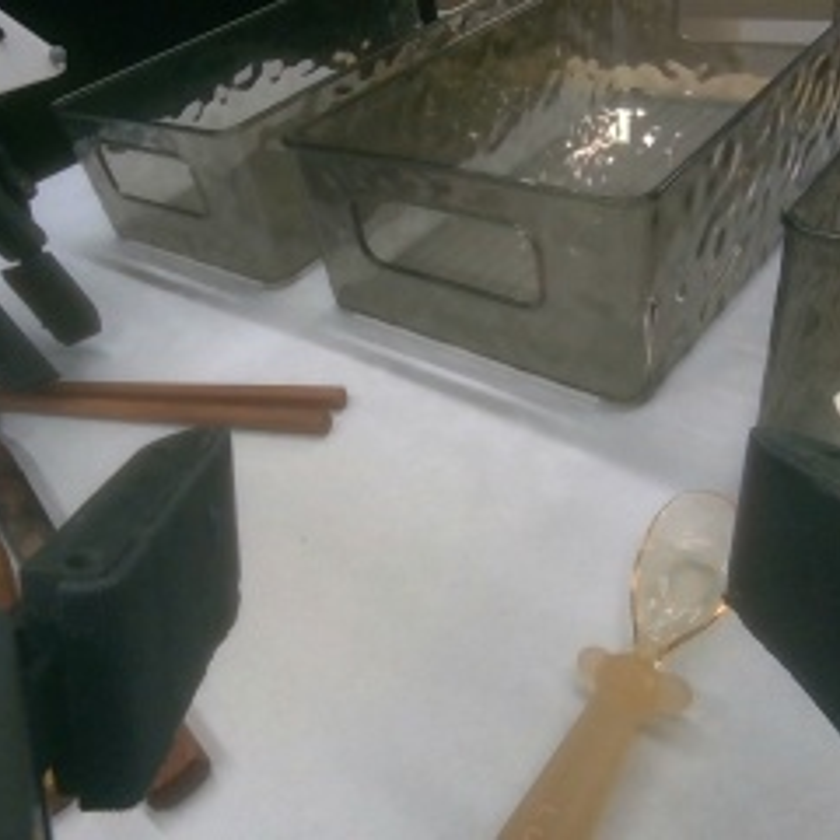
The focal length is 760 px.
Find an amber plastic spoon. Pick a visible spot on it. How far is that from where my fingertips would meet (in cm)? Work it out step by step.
Where the fingertips would meet: pixel (475, 464), depth ~ 11.2 cm
Amber plastic spoon: pixel (666, 579), depth ~ 20.7 cm
Ahead = object depth - fingertip depth = 20.7 - 11.2 = 9.5 cm
Right of the fingertips ~ 6.0 cm
Down from the fingertips ~ 3.7 cm
Total distance = sqrt(ahead**2 + right**2 + down**2) = sqrt(9.5**2 + 6.0**2 + 3.7**2) = 11.8 cm
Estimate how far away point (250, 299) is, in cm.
35.9
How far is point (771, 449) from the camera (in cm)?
9.2
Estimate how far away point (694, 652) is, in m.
0.189
